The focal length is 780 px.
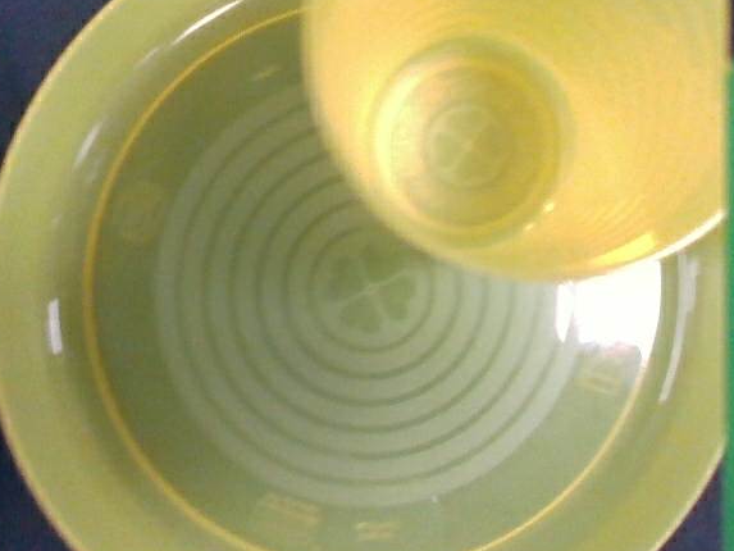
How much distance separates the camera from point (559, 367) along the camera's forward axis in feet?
0.673

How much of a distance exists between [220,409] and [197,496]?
0.024 meters

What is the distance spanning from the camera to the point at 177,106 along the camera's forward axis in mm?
205

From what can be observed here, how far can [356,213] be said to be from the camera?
205 mm

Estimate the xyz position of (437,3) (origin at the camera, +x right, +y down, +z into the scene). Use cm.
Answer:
(1.7, -6.7, 19.3)

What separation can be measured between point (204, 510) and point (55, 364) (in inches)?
2.13

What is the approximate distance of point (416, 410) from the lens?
20.6cm

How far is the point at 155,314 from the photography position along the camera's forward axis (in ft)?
0.675

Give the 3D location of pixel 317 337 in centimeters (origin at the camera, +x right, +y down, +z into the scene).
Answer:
(-1.3, 1.6, 20.5)

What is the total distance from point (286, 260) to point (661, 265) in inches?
3.85

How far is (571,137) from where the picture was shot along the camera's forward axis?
203 millimetres

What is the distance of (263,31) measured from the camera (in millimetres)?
204

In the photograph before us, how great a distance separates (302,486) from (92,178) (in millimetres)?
97

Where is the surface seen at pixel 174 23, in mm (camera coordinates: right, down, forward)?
(-49, -64, 201)

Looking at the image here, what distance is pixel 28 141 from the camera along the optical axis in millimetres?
196

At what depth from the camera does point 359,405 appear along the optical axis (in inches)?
8.09

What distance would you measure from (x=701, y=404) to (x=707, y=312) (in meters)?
0.024

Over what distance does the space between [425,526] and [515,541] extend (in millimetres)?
23
